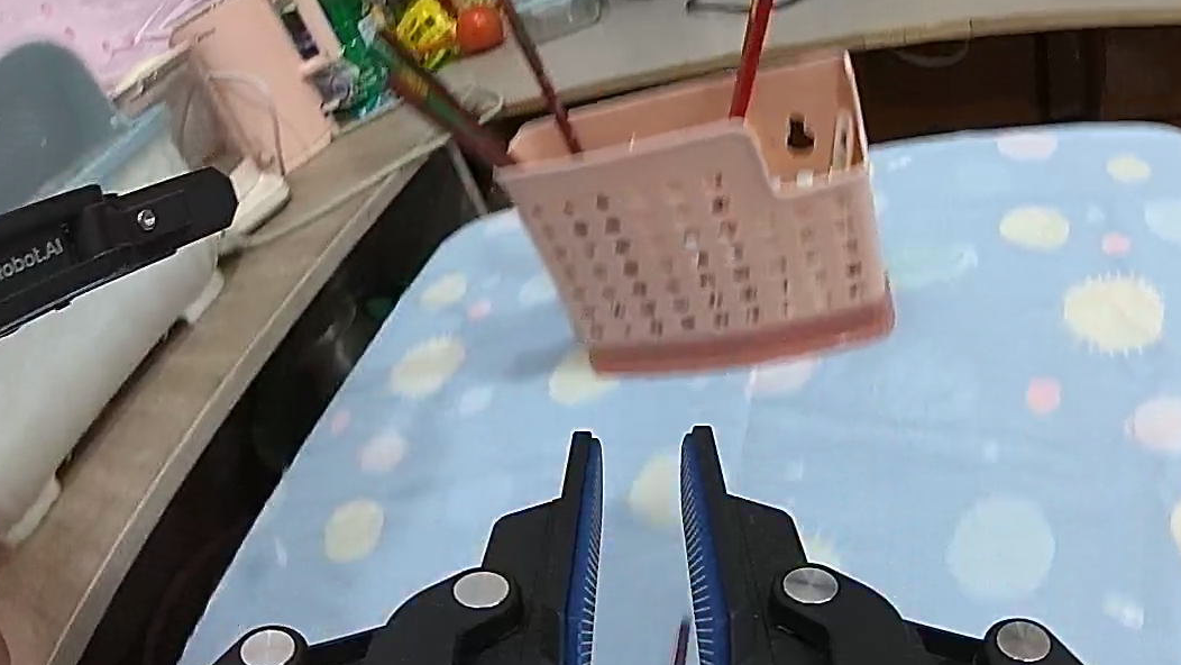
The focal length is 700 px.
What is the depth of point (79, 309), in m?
0.410
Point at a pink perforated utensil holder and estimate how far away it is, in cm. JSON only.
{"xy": [686, 245], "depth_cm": 35.0}
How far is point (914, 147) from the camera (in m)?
0.510
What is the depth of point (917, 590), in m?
0.249
